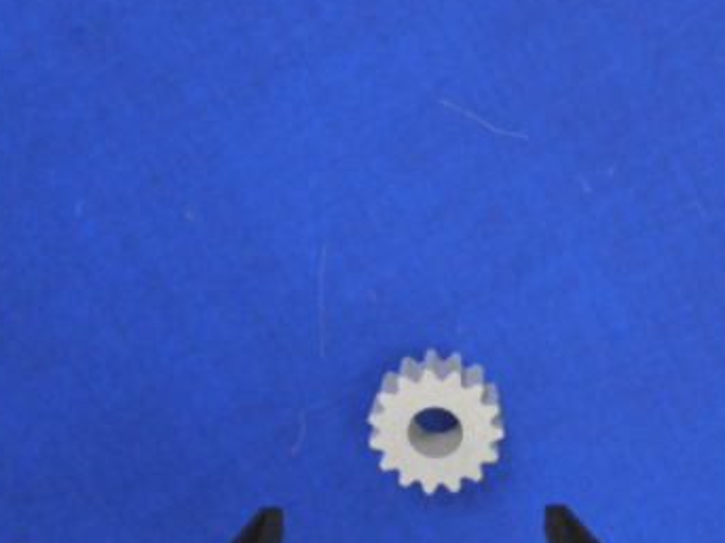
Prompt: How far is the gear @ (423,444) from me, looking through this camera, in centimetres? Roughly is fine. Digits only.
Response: 17

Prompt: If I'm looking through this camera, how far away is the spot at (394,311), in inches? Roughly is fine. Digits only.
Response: 7

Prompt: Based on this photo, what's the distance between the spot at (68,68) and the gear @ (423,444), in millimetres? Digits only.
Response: 107

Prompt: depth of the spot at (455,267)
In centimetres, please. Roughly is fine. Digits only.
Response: 17

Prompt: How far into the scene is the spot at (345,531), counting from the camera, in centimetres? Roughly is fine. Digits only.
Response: 18

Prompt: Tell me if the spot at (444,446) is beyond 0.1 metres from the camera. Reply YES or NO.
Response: YES

